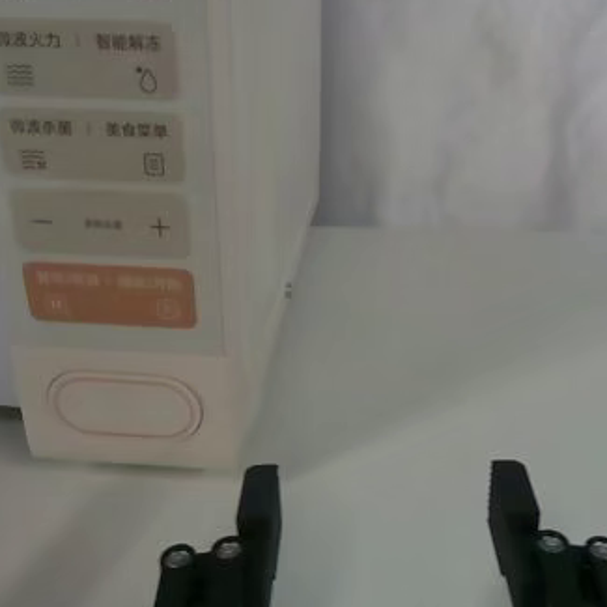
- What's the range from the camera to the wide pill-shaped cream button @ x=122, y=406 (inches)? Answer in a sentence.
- In this image, the depth of the wide pill-shaped cream button @ x=122, y=406 is roughly 10.6 in.
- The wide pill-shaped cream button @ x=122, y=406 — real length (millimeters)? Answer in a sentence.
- The length of the wide pill-shaped cream button @ x=122, y=406 is about 57 mm.
